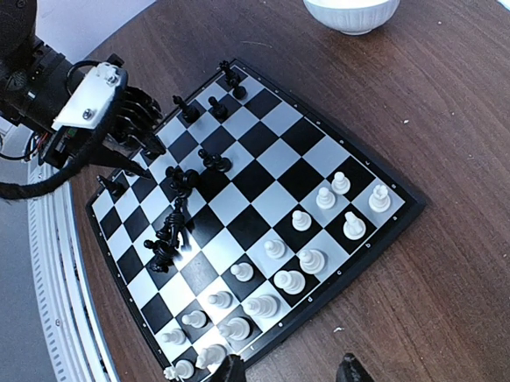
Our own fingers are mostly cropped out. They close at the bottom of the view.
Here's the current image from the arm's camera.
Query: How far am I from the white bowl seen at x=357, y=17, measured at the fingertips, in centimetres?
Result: 32 cm.
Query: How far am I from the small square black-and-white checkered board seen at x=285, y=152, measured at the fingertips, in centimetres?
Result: 21 cm.
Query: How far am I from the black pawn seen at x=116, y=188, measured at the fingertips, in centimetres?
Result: 31 cm.
